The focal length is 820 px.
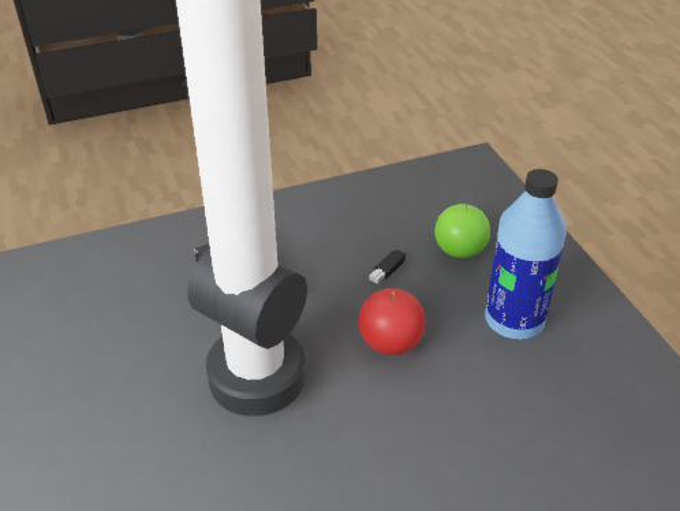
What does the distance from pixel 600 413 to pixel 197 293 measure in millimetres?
412

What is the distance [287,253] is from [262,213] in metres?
0.316

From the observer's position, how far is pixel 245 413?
80.2cm

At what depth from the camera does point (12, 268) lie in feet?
3.184

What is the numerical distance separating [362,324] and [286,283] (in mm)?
145

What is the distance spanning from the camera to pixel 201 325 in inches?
35.43

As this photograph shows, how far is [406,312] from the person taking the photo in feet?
2.722

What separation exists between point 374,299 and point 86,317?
12.79 inches

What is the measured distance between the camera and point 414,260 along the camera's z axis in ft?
3.206

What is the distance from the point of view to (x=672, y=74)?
2.634 metres

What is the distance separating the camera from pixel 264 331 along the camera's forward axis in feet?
2.390

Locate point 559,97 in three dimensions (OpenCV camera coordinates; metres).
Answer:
(0.684, -0.493, 2.530)

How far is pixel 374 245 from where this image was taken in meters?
0.998

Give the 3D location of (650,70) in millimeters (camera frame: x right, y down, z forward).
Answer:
(1020, -608, 2655)

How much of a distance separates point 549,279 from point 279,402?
0.300 metres

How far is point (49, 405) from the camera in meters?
0.821

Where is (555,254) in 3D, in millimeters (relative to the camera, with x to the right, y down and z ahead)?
(214, -1, 808)

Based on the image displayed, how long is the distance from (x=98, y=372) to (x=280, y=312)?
237 mm
